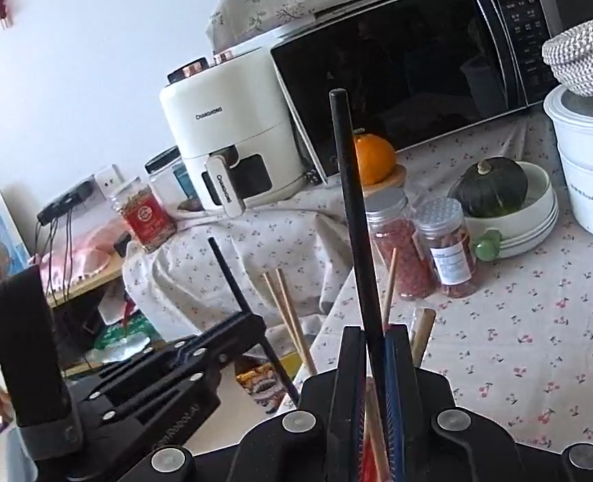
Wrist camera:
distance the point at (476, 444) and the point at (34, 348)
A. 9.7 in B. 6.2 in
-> B
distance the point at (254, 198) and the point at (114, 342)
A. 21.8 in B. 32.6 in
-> A
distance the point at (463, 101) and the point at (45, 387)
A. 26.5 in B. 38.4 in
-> A
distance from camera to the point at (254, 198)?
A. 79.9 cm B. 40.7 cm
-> A
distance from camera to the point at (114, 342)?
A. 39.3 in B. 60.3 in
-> A
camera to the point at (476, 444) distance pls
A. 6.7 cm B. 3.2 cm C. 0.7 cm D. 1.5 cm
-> A
